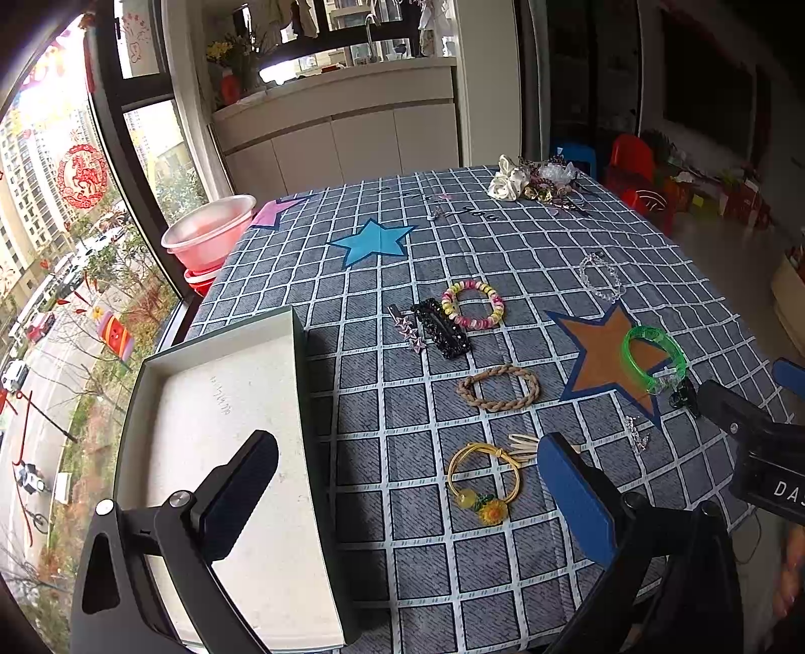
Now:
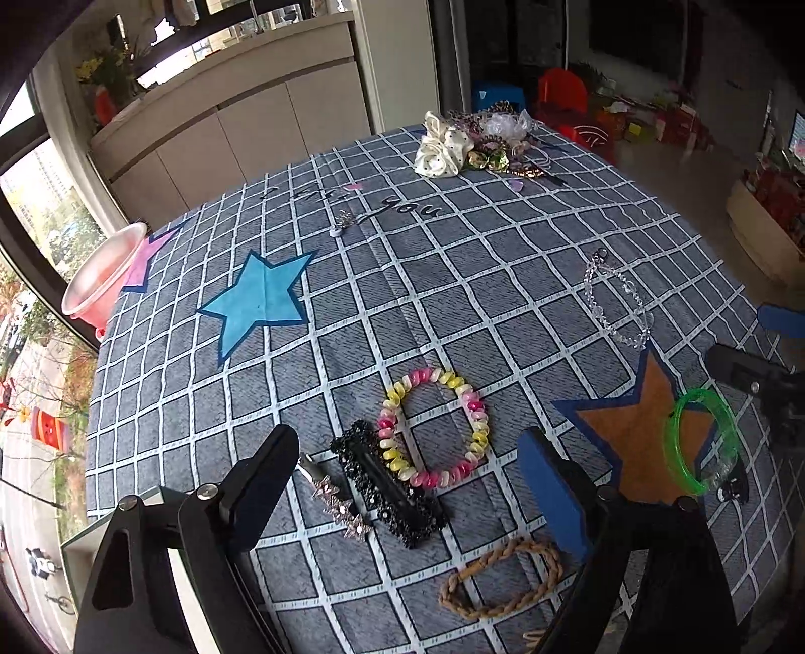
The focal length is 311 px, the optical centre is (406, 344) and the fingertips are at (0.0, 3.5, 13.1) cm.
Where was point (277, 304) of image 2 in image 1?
[388, 245]
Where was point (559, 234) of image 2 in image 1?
[572, 240]
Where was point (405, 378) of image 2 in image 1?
[461, 282]
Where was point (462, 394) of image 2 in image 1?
[491, 294]
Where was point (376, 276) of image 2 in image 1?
[453, 242]
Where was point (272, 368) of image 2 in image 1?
[381, 272]
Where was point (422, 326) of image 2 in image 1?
[475, 266]
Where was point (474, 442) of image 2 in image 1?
[494, 314]
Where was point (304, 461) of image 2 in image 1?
[393, 311]
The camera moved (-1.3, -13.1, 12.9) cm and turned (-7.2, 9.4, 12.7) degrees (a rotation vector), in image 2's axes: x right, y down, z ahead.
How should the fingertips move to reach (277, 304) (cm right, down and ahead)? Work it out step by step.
In image 1: (388, 245)
Lens distortion: small
With the camera's turn undone = (388, 245) rotated by (7.2, -9.4, -12.7) degrees = (306, 209)
Disparity in y = 209 - 304 = -95 px
Pixels from centre = 209 - 344 = -135 px
Depth = (focal length * move down - pixels from centre * move ahead) / disparity = (311 * (-13.1) - (-135) * 12.9) / (-95) = (-4074.1 - (-1741.5)) / (-95) = -2332.6 / (-95) = 24.6 cm
Right of the camera: about -10.8 cm
Down from the camera: about -3.4 cm
From the fingertips = (right, down, depth) - fingertips = (-10.8, -3.4, 24.6) - (0.0, 3.5, 13.1) = (-10.8, -6.9, 11.5) cm
Would the fingertips close on that exact spot? no
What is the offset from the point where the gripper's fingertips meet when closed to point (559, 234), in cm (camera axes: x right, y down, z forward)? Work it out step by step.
In image 1: (572, 240)
Lens distortion: too large to triangulate
Estimated depth: about 25.2 cm
Right of the camera: about 14.2 cm
Down from the camera: about -10.3 cm
From the fingertips = (right, down, depth) - fingertips = (14.2, -10.3, 25.2) - (0.0, 3.5, 13.1) = (14.2, -13.8, 12.1) cm
Would the fingertips close on that exact spot? no
